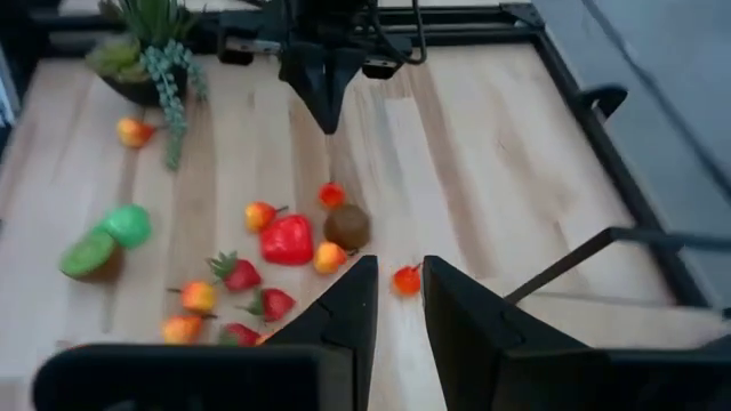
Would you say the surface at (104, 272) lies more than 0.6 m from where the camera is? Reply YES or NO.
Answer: NO.
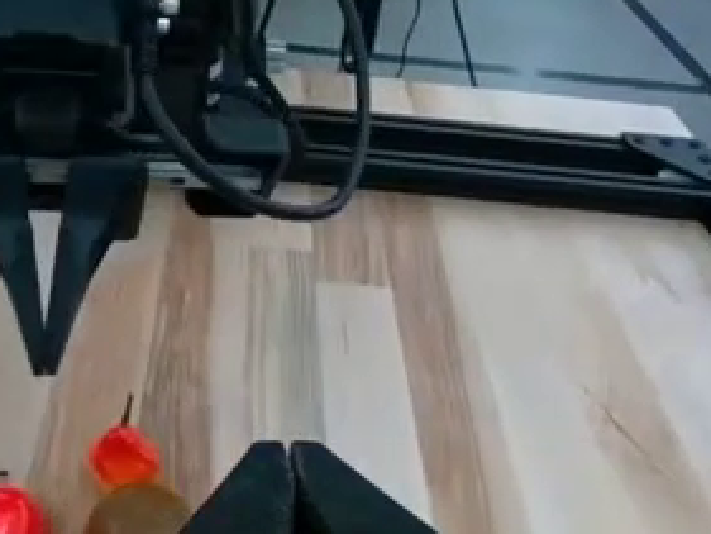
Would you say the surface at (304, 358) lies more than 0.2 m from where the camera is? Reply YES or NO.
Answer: YES.
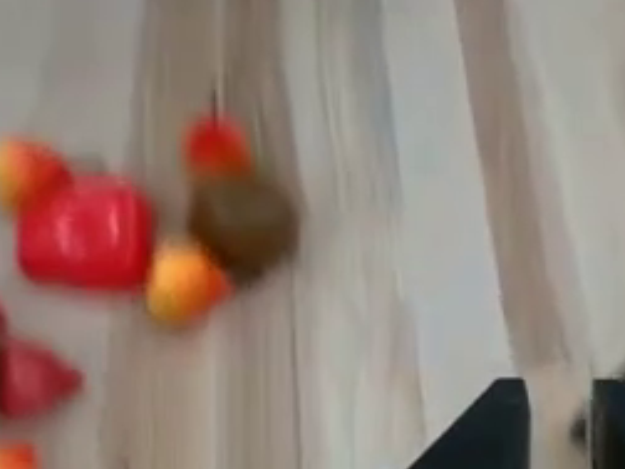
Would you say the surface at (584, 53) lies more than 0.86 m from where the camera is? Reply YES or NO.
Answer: NO.
